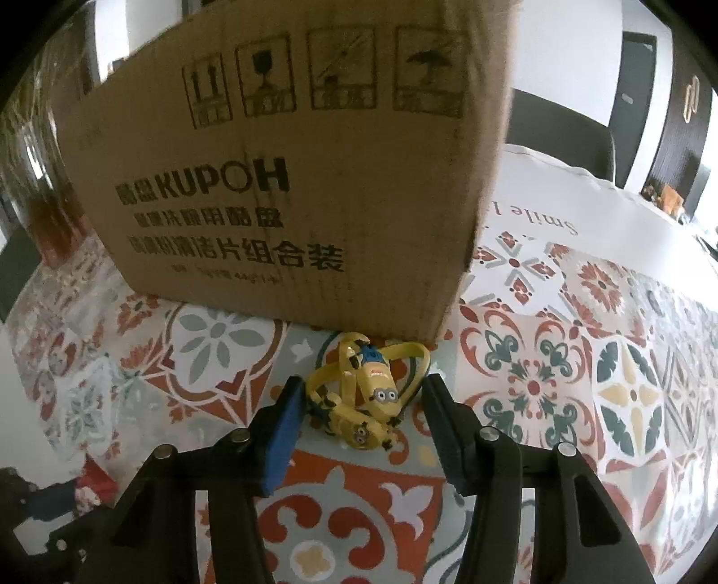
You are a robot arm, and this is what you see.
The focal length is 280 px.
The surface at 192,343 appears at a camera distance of 14.7 cm.
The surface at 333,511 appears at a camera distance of 9.4 cm.
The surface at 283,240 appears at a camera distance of 9.9 cm.
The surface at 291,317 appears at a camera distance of 14.4 cm.
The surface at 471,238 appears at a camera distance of 8.2 cm.
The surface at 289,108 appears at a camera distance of 5.8 cm.
